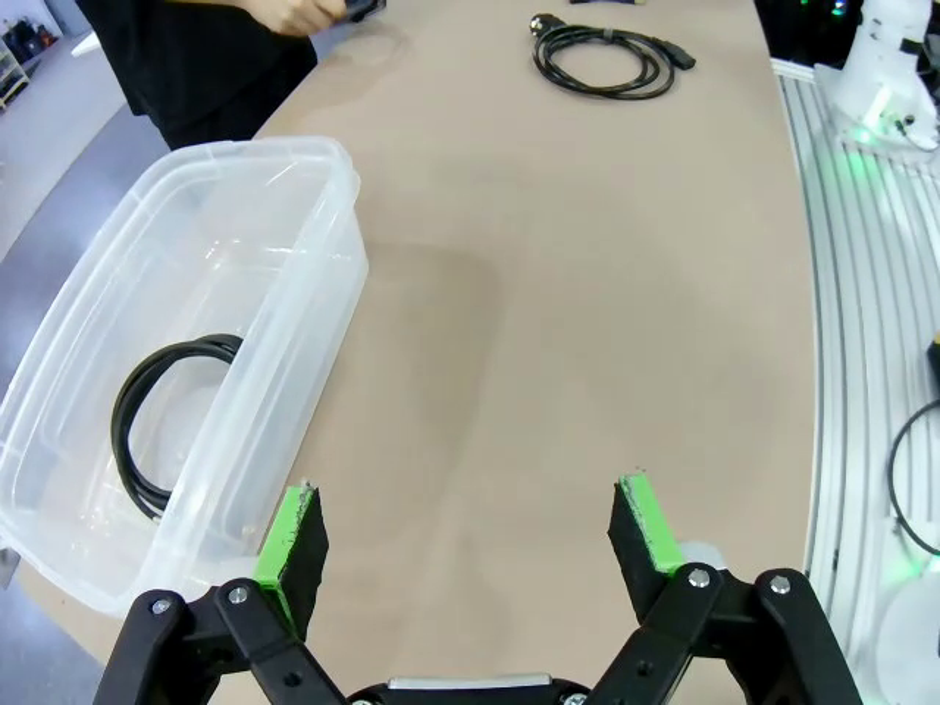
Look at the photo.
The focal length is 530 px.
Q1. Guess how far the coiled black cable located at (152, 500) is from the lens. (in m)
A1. 0.323 meters

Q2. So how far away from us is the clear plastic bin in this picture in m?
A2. 0.438 meters

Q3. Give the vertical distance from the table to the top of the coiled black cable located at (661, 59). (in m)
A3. 0.018 meters

